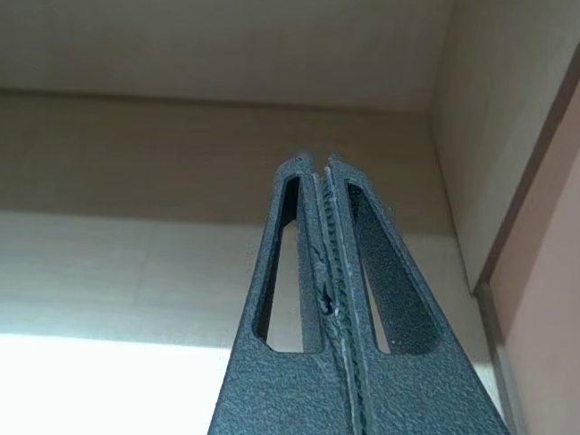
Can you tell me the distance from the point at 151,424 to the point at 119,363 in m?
0.111

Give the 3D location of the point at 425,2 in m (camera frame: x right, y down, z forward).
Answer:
(0.270, -0.430, 1.145)

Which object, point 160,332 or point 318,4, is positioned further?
point 318,4

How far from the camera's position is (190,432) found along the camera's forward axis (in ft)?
2.616

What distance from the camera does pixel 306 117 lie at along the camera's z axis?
51.33 inches

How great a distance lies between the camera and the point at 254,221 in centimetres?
107.5

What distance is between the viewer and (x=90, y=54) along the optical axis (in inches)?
49.29

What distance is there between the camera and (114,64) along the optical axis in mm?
1268

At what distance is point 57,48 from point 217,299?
70.1 centimetres

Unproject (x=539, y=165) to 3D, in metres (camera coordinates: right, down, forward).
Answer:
(0.331, -0.069, 0.773)

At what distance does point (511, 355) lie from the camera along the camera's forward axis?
832 millimetres

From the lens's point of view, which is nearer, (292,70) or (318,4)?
(318,4)

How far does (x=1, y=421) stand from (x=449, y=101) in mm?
943

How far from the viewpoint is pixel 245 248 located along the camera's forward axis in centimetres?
103.3

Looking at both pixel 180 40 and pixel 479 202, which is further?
pixel 180 40

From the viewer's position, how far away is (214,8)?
1168 millimetres

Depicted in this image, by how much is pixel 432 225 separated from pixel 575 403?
473 millimetres

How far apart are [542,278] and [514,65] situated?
0.308m

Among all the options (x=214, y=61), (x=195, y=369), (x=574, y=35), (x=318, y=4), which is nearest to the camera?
(x=574, y=35)

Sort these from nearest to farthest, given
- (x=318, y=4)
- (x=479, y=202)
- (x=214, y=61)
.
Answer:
(x=479, y=202) < (x=318, y=4) < (x=214, y=61)

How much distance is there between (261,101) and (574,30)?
0.766 meters

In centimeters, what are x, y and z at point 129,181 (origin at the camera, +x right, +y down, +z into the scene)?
(-31.7, -7.0, 113.3)

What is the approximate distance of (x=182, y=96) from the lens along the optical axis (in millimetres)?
1318
